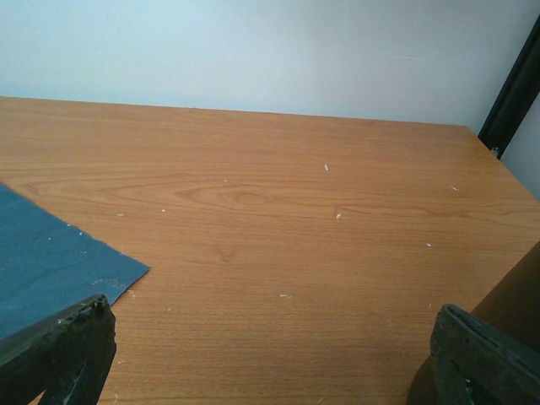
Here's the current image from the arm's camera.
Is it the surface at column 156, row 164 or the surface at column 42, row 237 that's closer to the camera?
the surface at column 42, row 237
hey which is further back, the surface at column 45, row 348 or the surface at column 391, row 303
the surface at column 391, row 303
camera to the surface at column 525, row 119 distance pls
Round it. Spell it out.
forty-three centimetres
